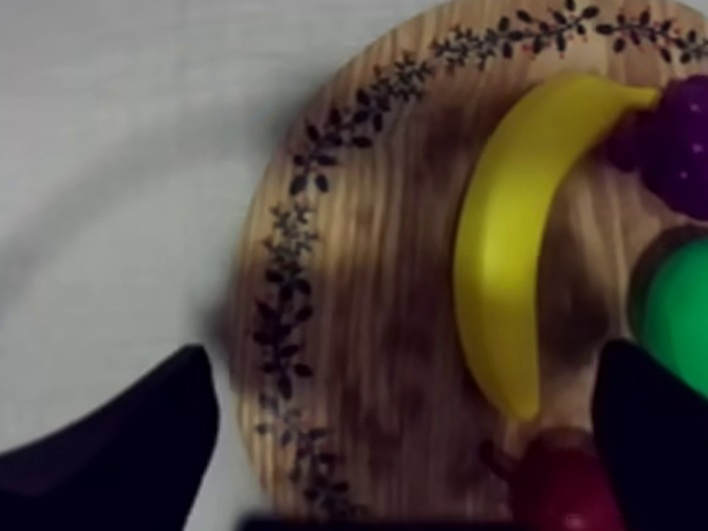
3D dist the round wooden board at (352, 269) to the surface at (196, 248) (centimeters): 6.5
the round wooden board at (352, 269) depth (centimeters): 24.5
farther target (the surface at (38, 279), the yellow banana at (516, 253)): surface at (38, 279)
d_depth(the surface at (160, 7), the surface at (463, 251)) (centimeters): 3.5
